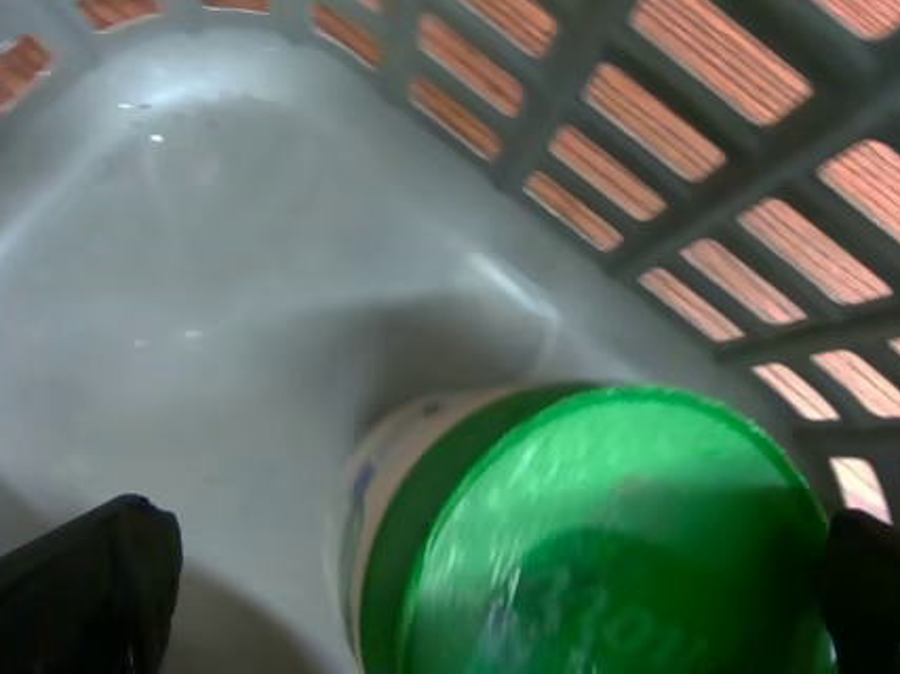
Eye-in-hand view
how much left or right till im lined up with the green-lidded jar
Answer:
1.4 centimeters right
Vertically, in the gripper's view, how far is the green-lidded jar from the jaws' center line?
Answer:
0.7 centimeters up
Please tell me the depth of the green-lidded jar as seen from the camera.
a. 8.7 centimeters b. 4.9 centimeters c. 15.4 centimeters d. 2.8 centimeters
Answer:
a. 8.7 centimeters
